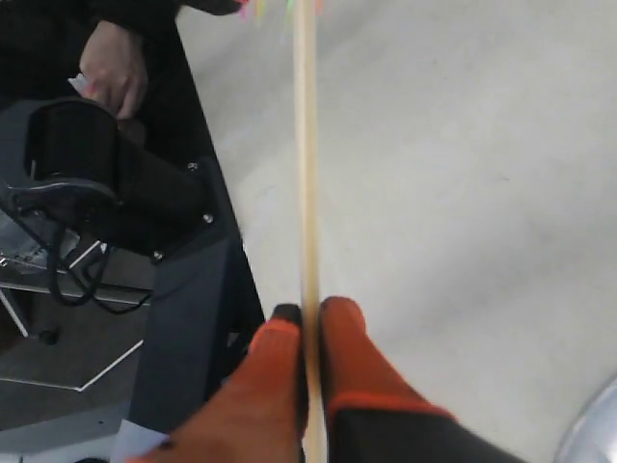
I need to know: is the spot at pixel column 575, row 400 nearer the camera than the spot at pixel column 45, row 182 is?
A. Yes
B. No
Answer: A
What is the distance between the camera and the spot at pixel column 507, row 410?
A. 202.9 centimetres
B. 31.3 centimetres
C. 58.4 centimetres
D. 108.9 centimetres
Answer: B
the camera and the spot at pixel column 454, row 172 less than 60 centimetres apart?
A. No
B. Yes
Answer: B
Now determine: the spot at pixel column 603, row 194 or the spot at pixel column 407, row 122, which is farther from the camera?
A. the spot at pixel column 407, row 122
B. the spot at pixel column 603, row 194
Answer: A
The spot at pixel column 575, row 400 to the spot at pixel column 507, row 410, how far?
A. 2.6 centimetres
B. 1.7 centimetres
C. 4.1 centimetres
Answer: C
